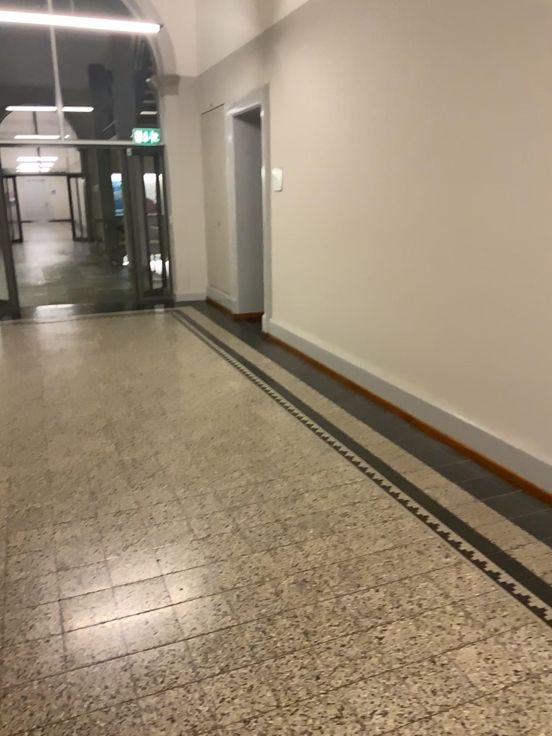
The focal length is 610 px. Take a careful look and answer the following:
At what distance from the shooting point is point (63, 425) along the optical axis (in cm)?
405

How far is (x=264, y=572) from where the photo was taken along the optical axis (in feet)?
8.16

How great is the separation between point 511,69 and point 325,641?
9.10ft

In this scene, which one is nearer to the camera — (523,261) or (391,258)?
(523,261)

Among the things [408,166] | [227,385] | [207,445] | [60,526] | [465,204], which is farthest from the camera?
[227,385]

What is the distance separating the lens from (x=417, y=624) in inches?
85.7

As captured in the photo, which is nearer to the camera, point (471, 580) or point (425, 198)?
point (471, 580)

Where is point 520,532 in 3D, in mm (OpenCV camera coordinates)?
(1101, 771, 2734)

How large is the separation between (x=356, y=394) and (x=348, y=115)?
6.99ft

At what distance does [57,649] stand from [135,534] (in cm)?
72

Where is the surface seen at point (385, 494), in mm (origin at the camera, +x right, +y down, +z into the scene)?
(561, 684, 3098)

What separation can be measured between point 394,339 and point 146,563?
2.49 meters

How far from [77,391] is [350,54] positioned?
3.27 meters

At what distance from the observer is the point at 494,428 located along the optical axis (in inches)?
135

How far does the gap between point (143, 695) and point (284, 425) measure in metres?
2.27

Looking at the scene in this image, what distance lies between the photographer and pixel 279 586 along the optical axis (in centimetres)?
240

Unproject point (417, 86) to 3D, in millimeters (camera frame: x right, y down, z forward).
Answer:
(886, -1706, 3801)

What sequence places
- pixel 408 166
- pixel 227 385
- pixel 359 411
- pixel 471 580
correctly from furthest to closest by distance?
1. pixel 227 385
2. pixel 359 411
3. pixel 408 166
4. pixel 471 580

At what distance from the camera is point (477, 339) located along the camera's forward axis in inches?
138

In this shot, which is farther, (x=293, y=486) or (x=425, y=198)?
(x=425, y=198)

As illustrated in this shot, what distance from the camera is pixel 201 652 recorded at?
2057 mm

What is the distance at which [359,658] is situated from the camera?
2025 millimetres

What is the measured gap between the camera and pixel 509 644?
6.81ft
